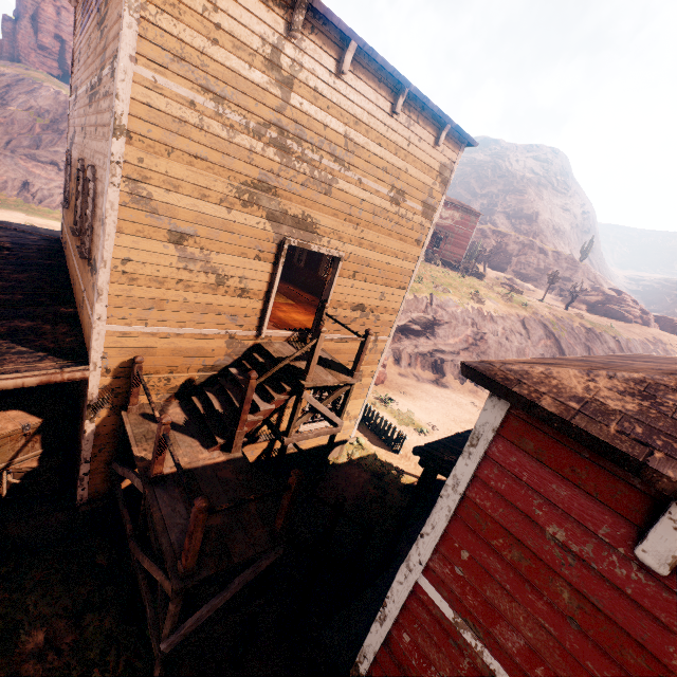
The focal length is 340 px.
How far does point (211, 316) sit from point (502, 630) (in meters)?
6.53

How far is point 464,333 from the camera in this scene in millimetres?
26234

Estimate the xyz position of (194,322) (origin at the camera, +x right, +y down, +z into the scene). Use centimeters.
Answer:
(-294, -33, 689)

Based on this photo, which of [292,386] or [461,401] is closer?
[292,386]

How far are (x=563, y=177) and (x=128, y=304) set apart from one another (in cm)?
9002

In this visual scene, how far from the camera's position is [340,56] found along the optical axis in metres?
6.42

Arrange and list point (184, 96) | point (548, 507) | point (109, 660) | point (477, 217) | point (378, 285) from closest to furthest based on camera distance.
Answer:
point (548, 507), point (184, 96), point (109, 660), point (378, 285), point (477, 217)

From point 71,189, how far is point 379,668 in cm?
1339

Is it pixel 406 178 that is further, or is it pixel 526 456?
pixel 406 178

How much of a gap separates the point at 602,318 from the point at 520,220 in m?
30.4

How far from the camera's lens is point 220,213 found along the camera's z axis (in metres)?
6.30

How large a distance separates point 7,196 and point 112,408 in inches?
1734

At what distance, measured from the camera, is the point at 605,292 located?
4416cm

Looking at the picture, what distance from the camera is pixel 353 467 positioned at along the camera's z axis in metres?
12.5

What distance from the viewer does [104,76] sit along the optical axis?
19.0 feet

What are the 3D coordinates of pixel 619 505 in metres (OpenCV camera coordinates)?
(1.81, 1.07, 2.18)

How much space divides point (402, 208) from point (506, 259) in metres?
51.7

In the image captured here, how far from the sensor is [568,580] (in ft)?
7.76

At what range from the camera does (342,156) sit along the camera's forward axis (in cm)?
733

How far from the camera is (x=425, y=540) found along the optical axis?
319cm

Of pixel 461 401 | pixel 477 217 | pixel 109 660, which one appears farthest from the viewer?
pixel 477 217

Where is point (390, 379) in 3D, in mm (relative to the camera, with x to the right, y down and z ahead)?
(3360, 2613, 21719)

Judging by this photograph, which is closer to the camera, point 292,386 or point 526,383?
point 526,383
